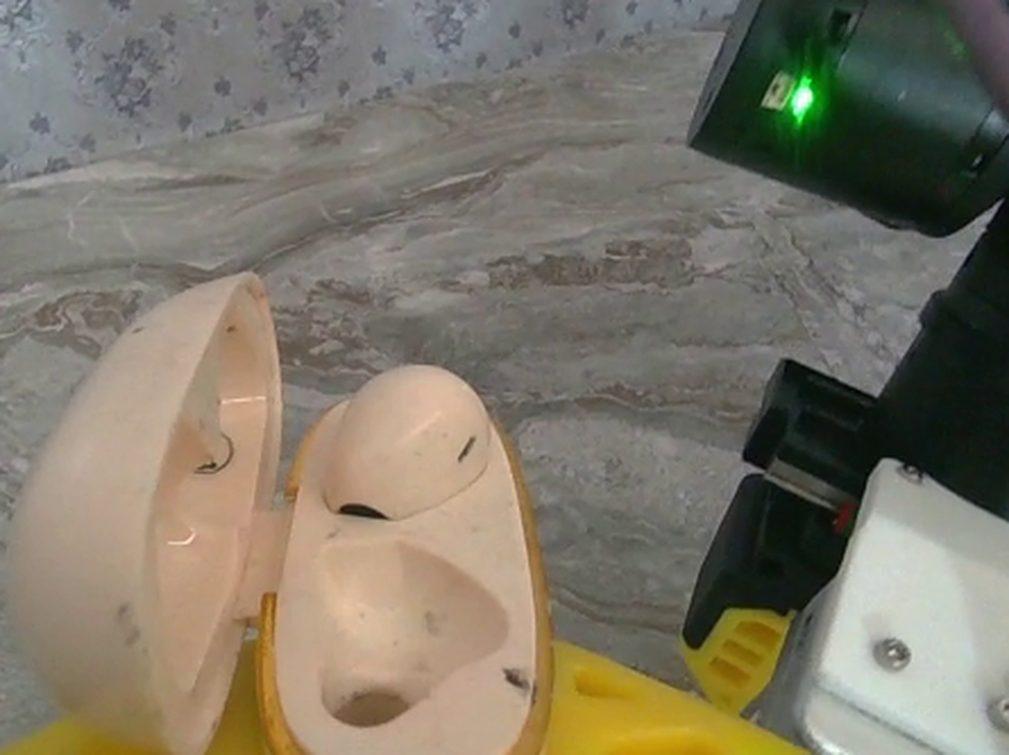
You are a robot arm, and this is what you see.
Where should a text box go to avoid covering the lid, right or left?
Right.
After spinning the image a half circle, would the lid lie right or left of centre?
Right.
